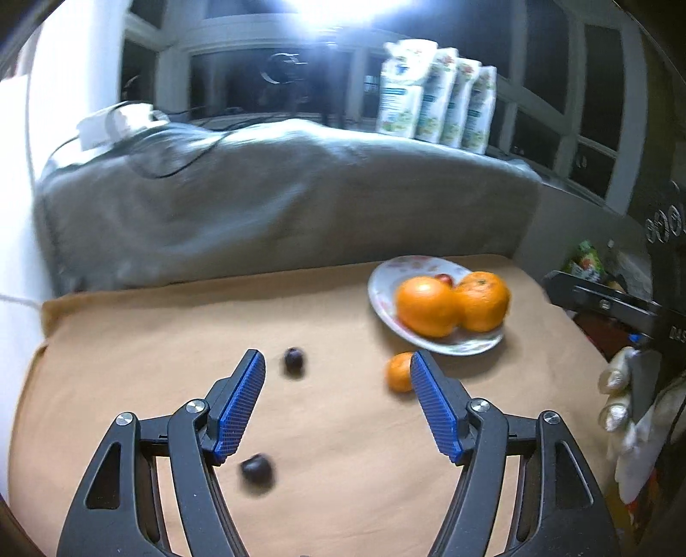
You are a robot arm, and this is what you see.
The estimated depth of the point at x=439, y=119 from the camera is 426 mm.
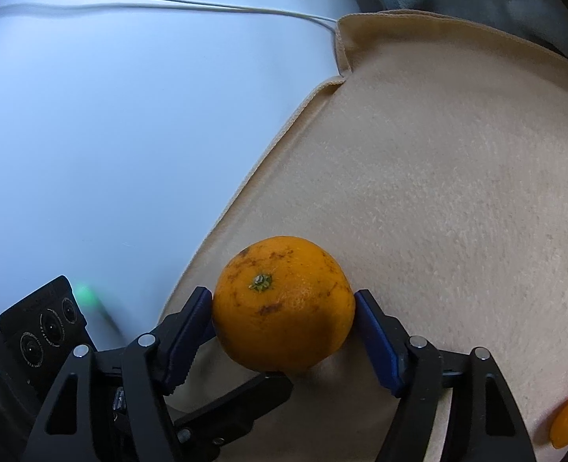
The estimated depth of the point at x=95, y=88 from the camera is 92 mm.
